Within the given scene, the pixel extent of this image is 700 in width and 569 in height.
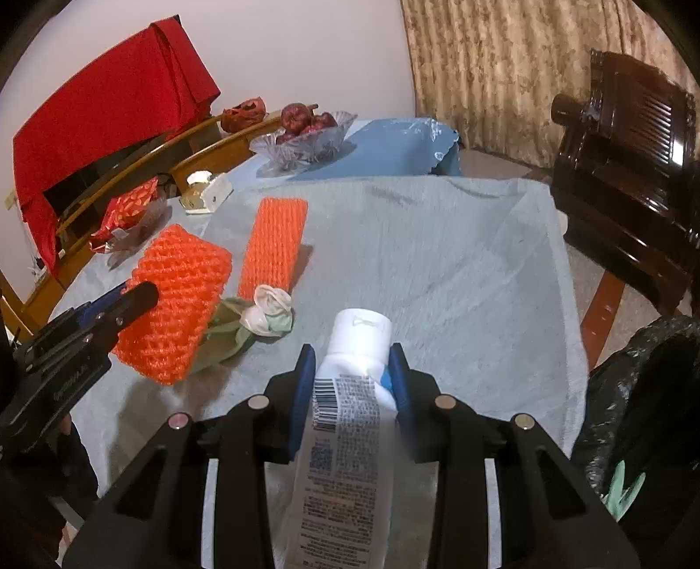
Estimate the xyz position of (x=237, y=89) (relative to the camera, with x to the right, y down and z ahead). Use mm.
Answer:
(-681, -1176, 1212)

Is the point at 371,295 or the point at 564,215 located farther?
the point at 564,215

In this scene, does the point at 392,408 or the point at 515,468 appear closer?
the point at 515,468

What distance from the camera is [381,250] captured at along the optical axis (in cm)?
29.1

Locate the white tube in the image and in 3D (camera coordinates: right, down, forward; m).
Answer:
(347, 421), at (-0.001, 0.048, 0.087)

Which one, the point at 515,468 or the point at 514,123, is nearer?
the point at 515,468

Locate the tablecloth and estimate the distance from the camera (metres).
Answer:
(439, 262), 0.257 metres

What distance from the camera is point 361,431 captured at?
0.277 ft

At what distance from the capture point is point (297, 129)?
0.534 meters

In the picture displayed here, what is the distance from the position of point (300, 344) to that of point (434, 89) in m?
2.371

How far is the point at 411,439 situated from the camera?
6.7 centimetres

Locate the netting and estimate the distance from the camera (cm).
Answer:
[180,302], 15.5 cm

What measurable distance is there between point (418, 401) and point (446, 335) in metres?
0.134

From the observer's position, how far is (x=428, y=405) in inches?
3.02

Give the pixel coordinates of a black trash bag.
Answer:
(637,394)

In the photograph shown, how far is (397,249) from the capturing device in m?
0.286

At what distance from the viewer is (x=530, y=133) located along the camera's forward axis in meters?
1.345

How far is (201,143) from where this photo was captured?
3.460ft

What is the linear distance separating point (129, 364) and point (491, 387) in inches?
9.97

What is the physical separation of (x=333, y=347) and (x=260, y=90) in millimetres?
1800

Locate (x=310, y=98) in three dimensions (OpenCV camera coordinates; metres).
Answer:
(-0.274, -1.268, 1.513)
